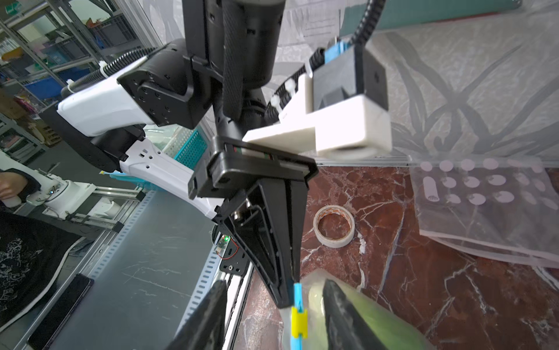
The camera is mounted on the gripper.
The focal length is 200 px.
Q: camera to pixel (343,105) distance pls
Roughly is fine.
A: 9 cm.
Q: I want to know how far pixel (278,155) is from the camera. Roughly is fine.
A: 15 cm.
Q: Compute the depth of pixel (491,288) in camera coordinates. Roughly is fine.
A: 34 cm.
Q: What's the z-distance of pixel (112,195) from the camera? Roughly is fine.
A: 77 cm.
Q: How far would I have to move to get from pixel (482,323) to pixel (278,155) in a straight line? Roughly is fine.
A: 44 cm.
Q: I'd like to know which is nearer the camera: pixel (350,259) or pixel (170,226).
A: Pixel (350,259).
Q: Taking 60 cm as the threshold, is pixel (482,323) beyond it from the camera? (yes/no)
A: No.
